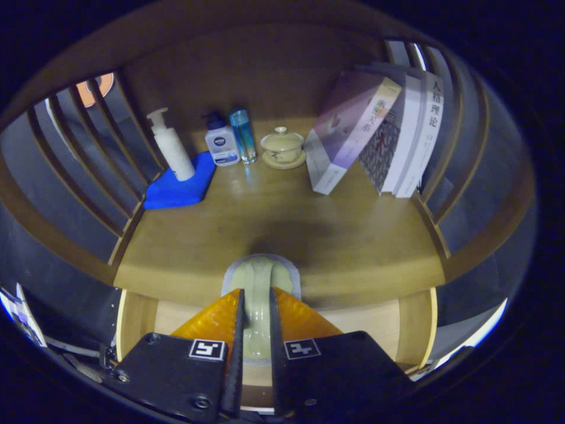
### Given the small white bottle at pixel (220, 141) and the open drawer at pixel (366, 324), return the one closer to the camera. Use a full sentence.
Comparing how far the small white bottle at pixel (220, 141) and the open drawer at pixel (366, 324) are from the camera, the nearer is the open drawer.

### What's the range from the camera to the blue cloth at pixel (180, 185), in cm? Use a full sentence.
The blue cloth at pixel (180, 185) is at a depth of 32.3 cm.

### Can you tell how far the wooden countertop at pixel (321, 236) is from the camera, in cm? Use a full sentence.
The wooden countertop at pixel (321, 236) lies at roughly 25.3 cm from the camera.

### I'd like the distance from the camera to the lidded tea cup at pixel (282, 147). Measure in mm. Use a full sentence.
The z-distance from the camera to the lidded tea cup at pixel (282, 147) is 309 mm.

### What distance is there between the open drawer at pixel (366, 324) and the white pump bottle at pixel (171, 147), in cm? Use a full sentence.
The segment joining the open drawer at pixel (366, 324) and the white pump bottle at pixel (171, 147) has a length of 50.6 cm.

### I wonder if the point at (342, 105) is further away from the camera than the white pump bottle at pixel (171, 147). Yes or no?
no

